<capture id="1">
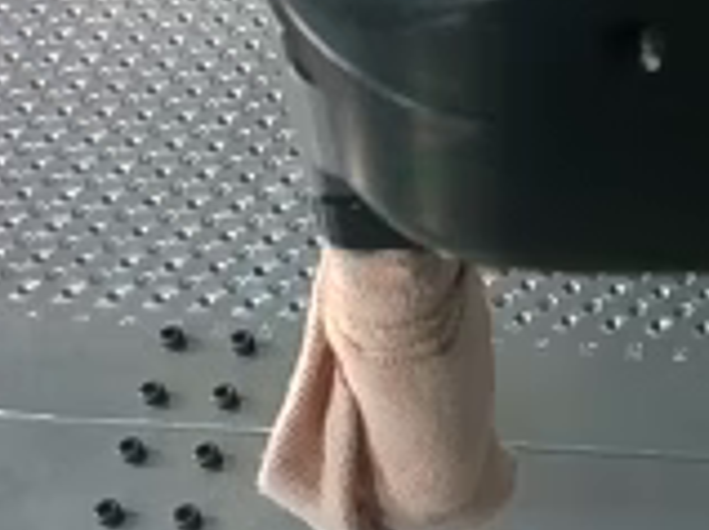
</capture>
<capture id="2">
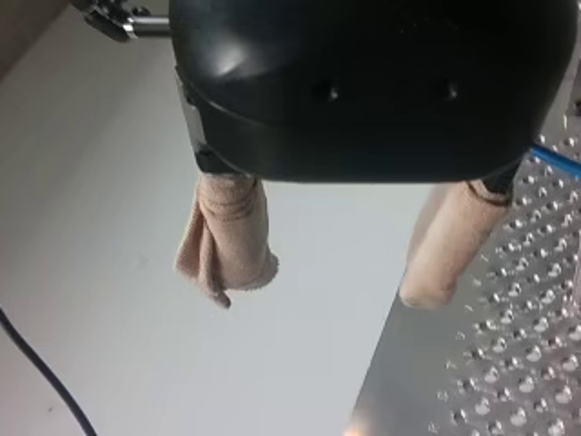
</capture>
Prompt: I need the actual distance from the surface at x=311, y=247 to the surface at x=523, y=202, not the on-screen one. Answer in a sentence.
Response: The surface at x=311, y=247 and the surface at x=523, y=202 sit about 35.3 inches from each other.

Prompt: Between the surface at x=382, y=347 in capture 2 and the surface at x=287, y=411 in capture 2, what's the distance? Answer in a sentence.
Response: Between the surface at x=382, y=347 in capture 2 and the surface at x=287, y=411 in capture 2, the distance is 31.0 inches.

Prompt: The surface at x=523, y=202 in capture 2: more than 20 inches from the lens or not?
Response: no

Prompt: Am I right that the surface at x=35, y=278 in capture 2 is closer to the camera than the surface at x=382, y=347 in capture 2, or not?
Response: no

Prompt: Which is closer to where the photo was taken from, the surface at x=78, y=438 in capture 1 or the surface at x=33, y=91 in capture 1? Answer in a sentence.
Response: Of the surface at x=78, y=438 in capture 1 and the surface at x=33, y=91 in capture 1, the one in front from the camera's view is the surface at x=78, y=438 in capture 1.

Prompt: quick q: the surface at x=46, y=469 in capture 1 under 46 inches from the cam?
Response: yes

